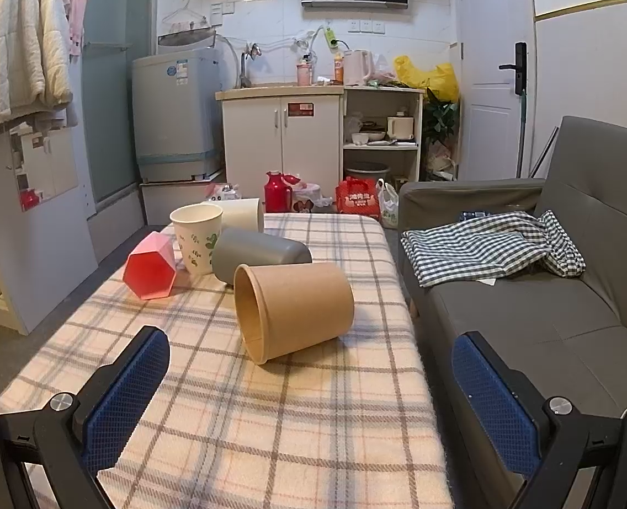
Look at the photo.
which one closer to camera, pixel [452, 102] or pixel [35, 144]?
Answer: Pixel [35, 144]
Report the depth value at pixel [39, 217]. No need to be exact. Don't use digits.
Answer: Three feet
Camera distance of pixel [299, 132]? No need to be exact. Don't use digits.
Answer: Six feet
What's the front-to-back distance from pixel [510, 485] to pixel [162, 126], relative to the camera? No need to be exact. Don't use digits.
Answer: Five feet
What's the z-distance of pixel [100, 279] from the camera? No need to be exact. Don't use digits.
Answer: Five feet
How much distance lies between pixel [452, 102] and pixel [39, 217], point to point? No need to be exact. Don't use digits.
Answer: Eight feet
